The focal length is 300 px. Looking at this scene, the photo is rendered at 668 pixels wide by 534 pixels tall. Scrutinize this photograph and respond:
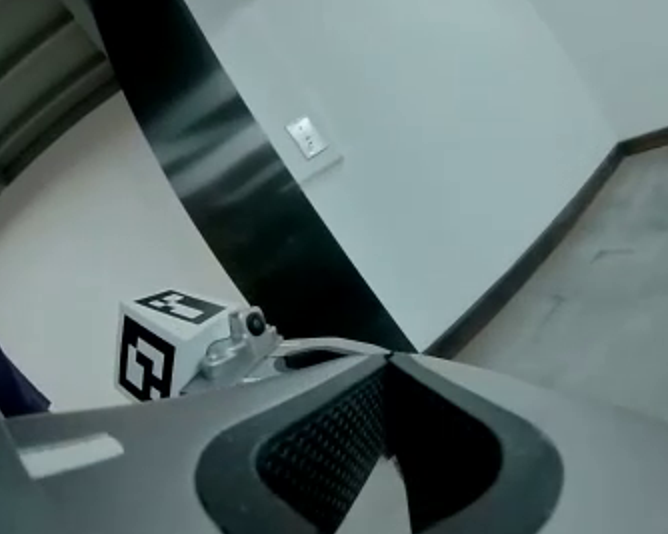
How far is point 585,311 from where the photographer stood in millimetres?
1127

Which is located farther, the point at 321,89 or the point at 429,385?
the point at 321,89

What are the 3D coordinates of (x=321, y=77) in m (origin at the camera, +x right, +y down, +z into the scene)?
(-0.105, -1.034, 1.474)

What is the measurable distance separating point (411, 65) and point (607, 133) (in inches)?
70.46

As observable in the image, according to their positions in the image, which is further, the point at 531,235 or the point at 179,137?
the point at 531,235

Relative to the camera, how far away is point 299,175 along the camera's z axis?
1.505 m

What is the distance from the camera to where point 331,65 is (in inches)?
58.00

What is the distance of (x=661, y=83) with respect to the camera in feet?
3.626

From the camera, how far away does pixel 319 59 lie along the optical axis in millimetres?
1465

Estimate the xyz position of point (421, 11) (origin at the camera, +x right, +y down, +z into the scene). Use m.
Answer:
(0.516, -1.667, 1.484)

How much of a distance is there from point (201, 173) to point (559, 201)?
2.131m

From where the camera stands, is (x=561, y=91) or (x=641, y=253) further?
(x=561, y=91)

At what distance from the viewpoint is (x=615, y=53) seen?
127.1cm

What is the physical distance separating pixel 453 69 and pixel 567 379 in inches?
71.55

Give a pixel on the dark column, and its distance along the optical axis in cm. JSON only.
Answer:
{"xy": [217, 183], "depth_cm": 115.5}

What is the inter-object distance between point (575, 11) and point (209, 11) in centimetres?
264.6

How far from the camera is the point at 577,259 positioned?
141.8cm

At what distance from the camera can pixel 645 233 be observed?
3.573ft
